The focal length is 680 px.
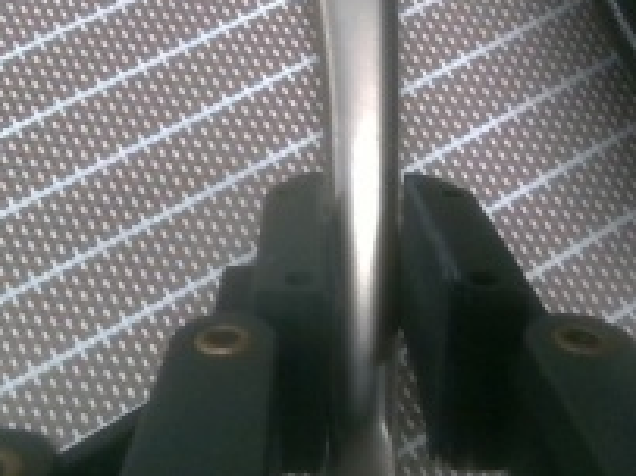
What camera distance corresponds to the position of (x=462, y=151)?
0.117 metres

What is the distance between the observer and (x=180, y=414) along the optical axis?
0.061 meters

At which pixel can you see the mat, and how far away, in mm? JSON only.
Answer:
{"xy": [23, 98], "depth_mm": 111}

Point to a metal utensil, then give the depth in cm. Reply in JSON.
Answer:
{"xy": [346, 4], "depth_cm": 10.3}

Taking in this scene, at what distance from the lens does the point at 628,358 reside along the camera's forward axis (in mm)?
68

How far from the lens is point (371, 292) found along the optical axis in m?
0.093

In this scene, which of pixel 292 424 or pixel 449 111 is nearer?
pixel 292 424

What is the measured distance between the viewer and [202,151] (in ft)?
0.370

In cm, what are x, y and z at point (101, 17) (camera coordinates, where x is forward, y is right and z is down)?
(11.5, -3.8, -3.9)

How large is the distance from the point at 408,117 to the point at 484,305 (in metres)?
0.043

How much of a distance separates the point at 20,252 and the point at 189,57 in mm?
43

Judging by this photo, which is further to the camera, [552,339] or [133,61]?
[133,61]

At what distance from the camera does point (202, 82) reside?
0.378 ft

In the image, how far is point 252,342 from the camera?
0.070 meters

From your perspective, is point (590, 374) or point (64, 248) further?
point (64, 248)

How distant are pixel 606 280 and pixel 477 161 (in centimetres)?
2.9

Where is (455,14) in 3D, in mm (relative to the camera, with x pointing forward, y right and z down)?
(122, 25, -41)

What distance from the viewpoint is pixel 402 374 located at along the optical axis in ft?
0.308
